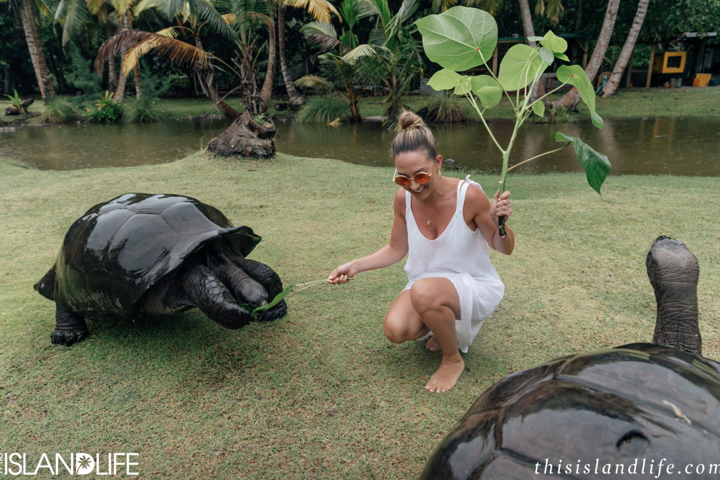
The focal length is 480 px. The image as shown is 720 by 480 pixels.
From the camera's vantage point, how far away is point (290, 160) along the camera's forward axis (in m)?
7.13

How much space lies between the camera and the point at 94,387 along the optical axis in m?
2.08

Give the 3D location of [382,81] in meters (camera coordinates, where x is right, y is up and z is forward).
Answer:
(0.72, 5.00, 15.14)

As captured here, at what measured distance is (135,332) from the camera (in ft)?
8.18

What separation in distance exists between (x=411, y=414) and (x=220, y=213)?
1.49 meters

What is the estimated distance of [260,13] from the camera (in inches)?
474

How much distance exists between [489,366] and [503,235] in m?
0.67

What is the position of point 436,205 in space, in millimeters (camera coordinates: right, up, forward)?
(322, 146, 2037)

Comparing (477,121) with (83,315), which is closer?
(83,315)

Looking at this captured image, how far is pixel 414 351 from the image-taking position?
231 centimetres

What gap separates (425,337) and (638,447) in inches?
54.8

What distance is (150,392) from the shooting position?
204 cm

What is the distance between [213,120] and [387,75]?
266 inches

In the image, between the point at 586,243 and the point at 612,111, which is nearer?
the point at 586,243

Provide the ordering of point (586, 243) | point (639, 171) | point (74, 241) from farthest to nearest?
point (639, 171) > point (586, 243) > point (74, 241)

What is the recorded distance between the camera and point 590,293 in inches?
110

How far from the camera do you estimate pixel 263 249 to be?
3566 mm

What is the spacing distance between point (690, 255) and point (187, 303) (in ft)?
6.73

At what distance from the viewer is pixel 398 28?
40.6 ft

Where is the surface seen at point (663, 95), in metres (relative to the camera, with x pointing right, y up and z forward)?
(10.38, 4.94, 16.44)

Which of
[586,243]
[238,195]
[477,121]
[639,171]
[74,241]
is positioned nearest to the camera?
[74,241]

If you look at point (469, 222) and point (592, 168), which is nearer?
point (592, 168)

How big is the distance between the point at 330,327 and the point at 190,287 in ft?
2.44
